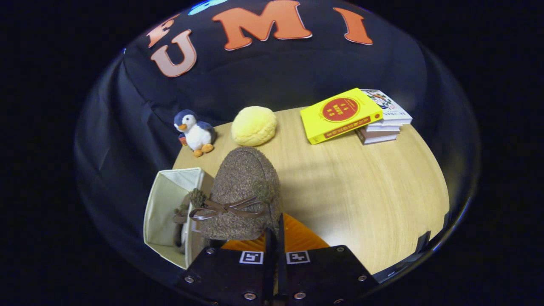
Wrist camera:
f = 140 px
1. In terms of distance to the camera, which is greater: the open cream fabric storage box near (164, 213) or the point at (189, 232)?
The open cream fabric storage box near (164, 213)
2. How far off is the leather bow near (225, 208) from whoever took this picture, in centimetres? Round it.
Approximately 11 centimeters
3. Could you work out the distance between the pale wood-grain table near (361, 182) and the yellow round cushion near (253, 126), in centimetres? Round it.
Approximately 38 centimeters
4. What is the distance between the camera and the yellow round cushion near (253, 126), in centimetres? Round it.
Approximately 43 centimeters
